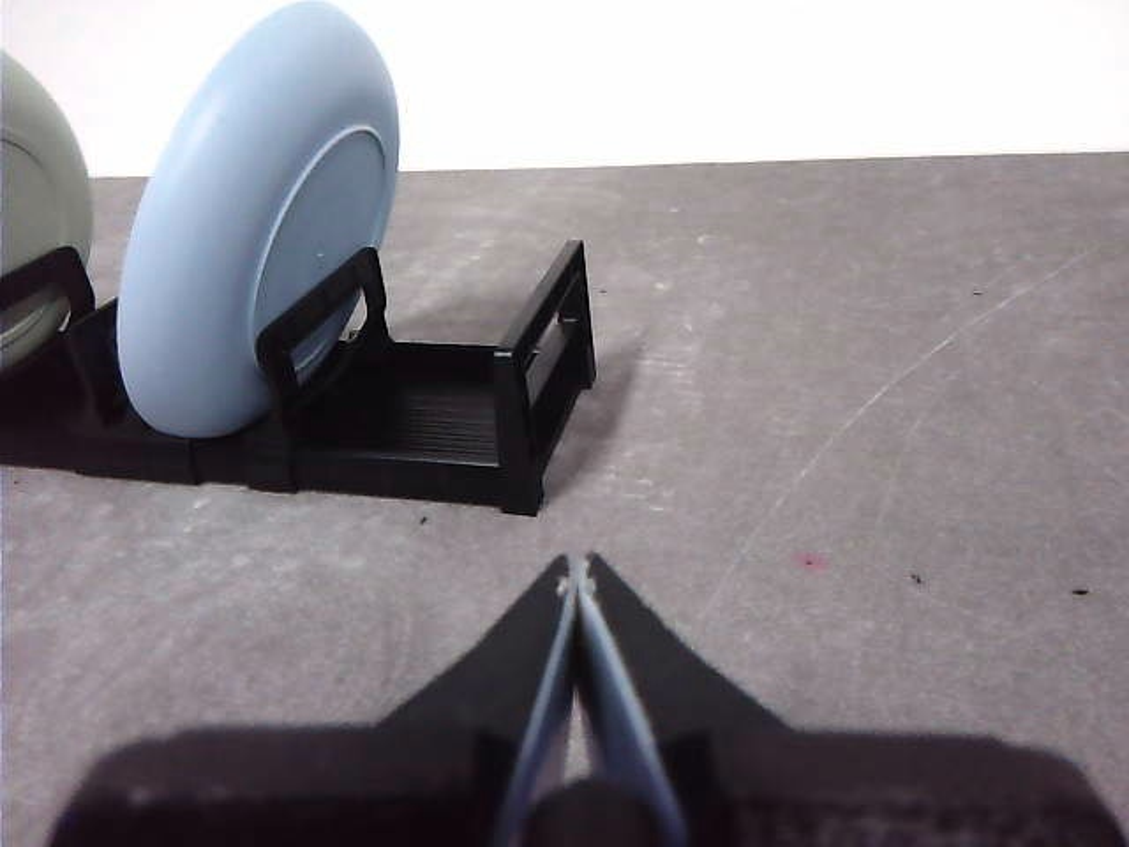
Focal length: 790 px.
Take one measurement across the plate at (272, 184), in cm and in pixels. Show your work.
Physical size: about 17.5 cm
Opposite edges: (130, 399), (372, 44)
Apparent size = sqrt((372 - 130)^2 + (399 - 44)^2) = 430 px
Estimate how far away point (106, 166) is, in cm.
90.9
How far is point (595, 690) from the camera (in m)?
0.105
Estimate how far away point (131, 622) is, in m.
0.306
